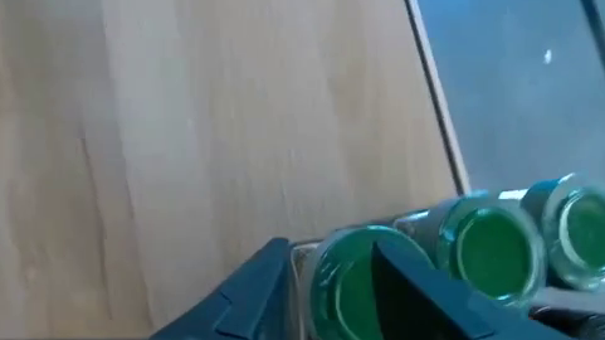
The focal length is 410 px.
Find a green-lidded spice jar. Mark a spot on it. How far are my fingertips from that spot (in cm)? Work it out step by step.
Where the fingertips would meet: at (333, 253), depth ≈ 10.9 cm
Green-lidded spice jar: at (586, 229), depth ≈ 14.8 cm
Forward = object depth − fingertip depth = 14.8 − 10.9 = 3.9 cm
Right of the fingertips ≈ 9.7 cm
Down from the fingertips ≈ -0.2 cm
Total distance = √(forward² + right² + down²) = √(3.9² + 9.7² + (-0.2)²) = 10.5 cm
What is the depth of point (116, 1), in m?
0.23
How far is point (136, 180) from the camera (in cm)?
21.4
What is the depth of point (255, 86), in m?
0.24
